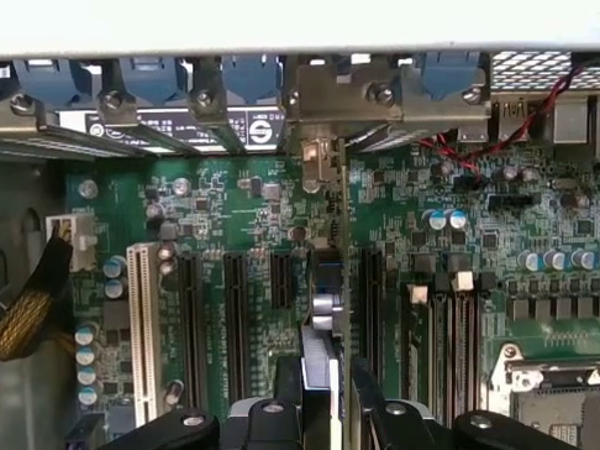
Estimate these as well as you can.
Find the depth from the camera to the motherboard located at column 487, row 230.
8.9 in

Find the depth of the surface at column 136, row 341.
8.2 in

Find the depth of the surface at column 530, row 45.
2.8 in

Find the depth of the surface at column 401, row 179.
8.8 in

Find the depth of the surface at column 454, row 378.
9.0 in

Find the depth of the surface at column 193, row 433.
3.7 in

